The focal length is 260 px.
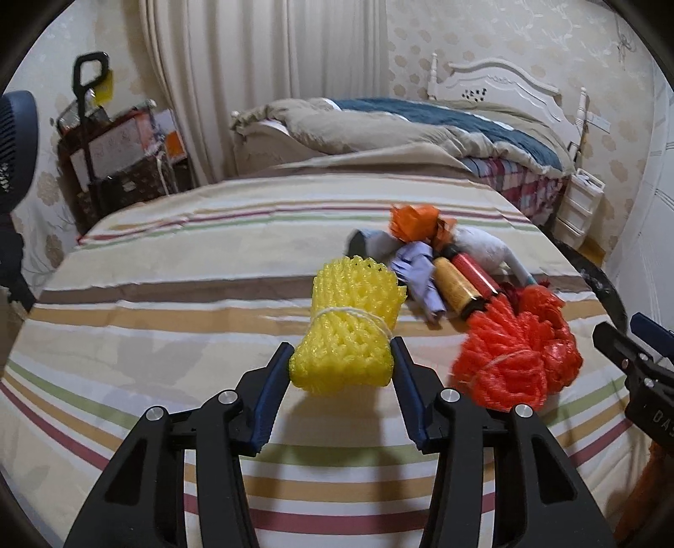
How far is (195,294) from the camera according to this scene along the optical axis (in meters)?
0.206

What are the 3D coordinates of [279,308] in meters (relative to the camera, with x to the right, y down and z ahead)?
(-0.045, 0.020, 0.195)

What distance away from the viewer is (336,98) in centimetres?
186.7

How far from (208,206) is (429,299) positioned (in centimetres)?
32.3

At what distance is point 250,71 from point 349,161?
5.714 ft

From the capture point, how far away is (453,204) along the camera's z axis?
12.71 inches

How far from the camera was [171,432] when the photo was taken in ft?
0.194

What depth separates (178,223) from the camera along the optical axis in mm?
304

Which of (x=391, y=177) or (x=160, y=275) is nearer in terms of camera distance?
(x=160, y=275)

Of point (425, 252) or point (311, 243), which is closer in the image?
point (425, 252)

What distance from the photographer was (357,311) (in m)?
0.114

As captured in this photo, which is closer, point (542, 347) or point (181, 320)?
point (542, 347)

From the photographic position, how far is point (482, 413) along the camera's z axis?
0.066 m

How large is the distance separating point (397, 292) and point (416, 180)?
31.3 centimetres

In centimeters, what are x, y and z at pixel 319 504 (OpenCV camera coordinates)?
(-0.9, 11.4, 9.6)

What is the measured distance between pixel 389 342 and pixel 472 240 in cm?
15.6

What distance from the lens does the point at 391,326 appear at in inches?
4.77
